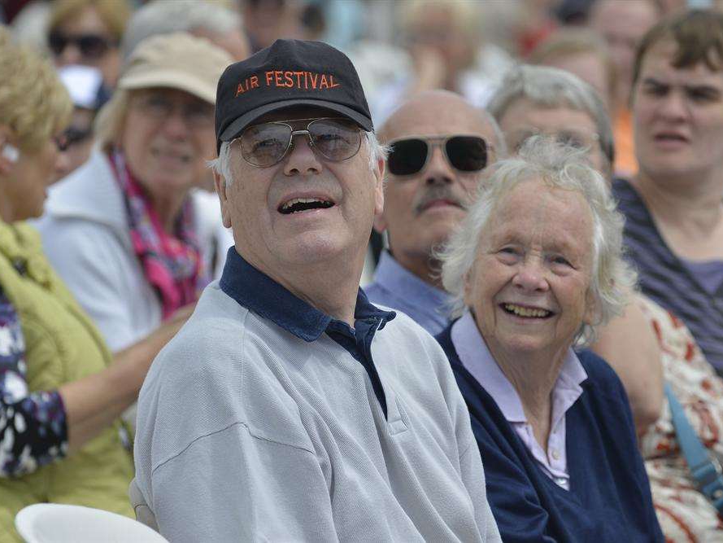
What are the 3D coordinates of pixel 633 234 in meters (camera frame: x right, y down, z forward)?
(0.97, -0.13, 8.69)

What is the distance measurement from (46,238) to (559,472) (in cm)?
284

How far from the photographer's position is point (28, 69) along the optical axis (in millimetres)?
7263

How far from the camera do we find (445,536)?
15.9 ft

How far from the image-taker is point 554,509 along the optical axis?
18.4 ft

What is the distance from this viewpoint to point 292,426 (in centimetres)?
436

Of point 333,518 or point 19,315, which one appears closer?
point 333,518

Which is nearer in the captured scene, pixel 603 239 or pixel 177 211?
pixel 603 239

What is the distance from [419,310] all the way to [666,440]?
861 mm

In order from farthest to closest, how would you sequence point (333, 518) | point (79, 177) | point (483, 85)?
point (483, 85), point (79, 177), point (333, 518)

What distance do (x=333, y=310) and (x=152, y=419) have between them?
596 millimetres

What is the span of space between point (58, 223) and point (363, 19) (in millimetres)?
11753

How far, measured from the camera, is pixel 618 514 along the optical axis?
5926 millimetres

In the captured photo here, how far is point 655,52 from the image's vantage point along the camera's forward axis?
9.07 m

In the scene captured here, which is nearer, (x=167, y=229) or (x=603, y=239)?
(x=603, y=239)

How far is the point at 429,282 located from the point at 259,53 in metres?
2.46

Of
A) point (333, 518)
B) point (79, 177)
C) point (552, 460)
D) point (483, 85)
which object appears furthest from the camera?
point (483, 85)

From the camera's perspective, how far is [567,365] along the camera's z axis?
6.26m

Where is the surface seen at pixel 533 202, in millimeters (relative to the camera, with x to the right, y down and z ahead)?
(434, -174, 6124)

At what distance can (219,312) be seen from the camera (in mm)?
4658

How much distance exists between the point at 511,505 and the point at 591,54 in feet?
18.6

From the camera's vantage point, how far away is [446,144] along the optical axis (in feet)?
23.6

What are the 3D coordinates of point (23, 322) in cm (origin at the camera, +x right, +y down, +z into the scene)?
(-92, 14, 665)
